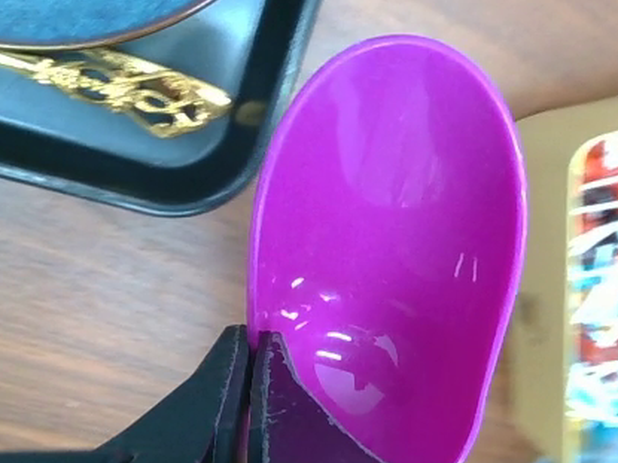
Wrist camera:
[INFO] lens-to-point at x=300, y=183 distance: 5.5 inches
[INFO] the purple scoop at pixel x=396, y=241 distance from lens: 6.2 inches
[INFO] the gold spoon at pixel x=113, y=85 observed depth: 8.6 inches
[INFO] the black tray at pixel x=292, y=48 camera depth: 8.5 inches
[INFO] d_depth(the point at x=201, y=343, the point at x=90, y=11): 3.1 inches
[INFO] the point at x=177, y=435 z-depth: 3.1 inches
